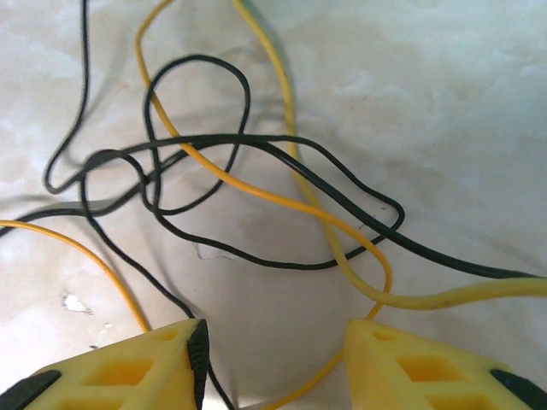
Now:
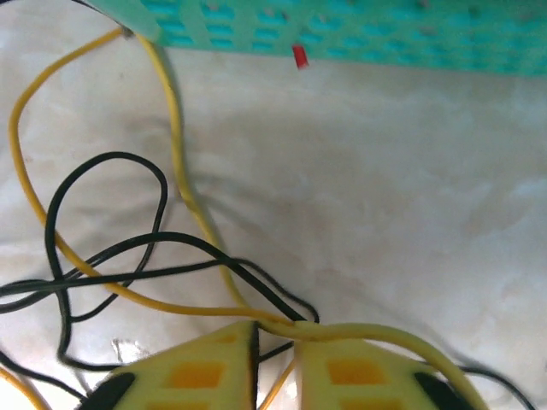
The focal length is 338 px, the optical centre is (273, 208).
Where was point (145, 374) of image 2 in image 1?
on the gripper
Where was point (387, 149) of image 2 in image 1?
[452, 37]
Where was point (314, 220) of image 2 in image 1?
[381, 113]
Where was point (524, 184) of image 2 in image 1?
out of view
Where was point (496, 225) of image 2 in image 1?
out of view
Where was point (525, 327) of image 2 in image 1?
out of view
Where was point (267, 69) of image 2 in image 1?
out of view
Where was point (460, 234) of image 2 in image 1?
out of view
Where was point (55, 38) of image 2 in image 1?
out of view
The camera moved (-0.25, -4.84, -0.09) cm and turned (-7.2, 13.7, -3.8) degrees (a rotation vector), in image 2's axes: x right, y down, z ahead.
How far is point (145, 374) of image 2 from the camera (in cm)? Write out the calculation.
Match in image 1: it moves with the camera, so can't triangulate
Depth ~ 6.3 cm
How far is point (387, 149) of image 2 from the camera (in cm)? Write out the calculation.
Match in image 1: (452, 37)
Lens distortion: small
With the camera's turn undone = (452, 37) rotated by (7.2, -13.7, 3.8) degrees = (378, 10)
Shift in y = 10 - 149 = -139 px
Pixels from centre = 10 - 208 = -198 px
Depth = (focal length * move down - pixels from centre * move ahead) / shift = (338 * (-4.84) - (-198) * (-0.09)) / (-139) = (-1635.92 - 17.82) / (-139) = -1653.74 / (-139) = 11.9 cm
